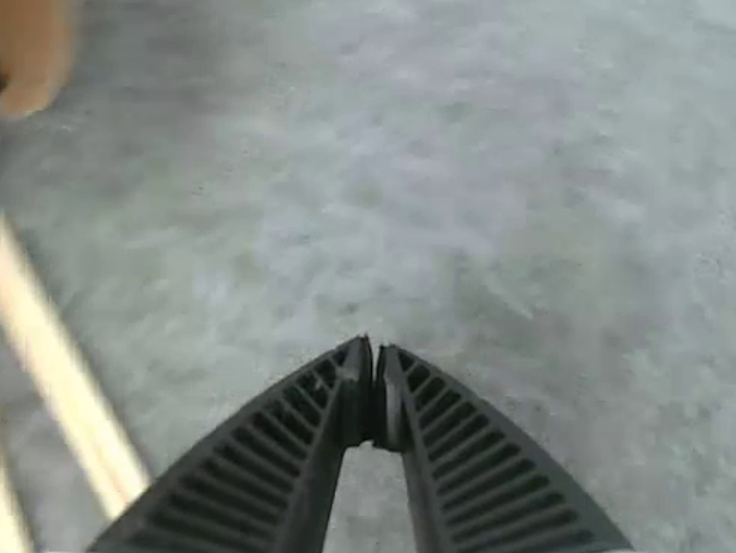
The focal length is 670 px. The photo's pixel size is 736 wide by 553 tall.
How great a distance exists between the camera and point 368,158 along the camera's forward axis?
23.7cm

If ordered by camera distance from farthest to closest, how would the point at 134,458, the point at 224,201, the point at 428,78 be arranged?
1. the point at 428,78
2. the point at 224,201
3. the point at 134,458

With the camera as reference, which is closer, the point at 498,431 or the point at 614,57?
the point at 498,431

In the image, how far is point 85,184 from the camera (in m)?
0.222

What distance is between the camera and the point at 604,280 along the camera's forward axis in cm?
23.2

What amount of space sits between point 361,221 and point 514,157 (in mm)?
63

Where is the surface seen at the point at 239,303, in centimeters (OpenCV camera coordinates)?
(-4.0, 0.8, 21.6)

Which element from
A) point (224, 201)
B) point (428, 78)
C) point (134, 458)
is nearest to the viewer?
point (134, 458)

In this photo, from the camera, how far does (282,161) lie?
0.764ft

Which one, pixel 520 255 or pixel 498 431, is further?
pixel 520 255

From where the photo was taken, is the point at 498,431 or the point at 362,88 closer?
the point at 498,431

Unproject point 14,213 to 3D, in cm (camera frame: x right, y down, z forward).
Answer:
(-10.8, -1.9, 21.6)

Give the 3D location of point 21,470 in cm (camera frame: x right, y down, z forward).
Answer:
(-9.4, 5.2, 19.3)

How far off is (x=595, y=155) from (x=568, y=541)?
0.629 ft

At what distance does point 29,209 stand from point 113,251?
2.9cm

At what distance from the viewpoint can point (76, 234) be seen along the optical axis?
21.6 cm

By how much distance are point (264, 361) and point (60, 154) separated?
9.4cm

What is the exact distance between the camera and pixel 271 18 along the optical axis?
252 millimetres

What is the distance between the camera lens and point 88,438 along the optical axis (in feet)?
0.644

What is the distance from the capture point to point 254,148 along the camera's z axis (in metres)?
0.233

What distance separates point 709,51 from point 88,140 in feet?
0.799

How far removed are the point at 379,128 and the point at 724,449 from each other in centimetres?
16.1

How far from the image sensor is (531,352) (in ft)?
0.723
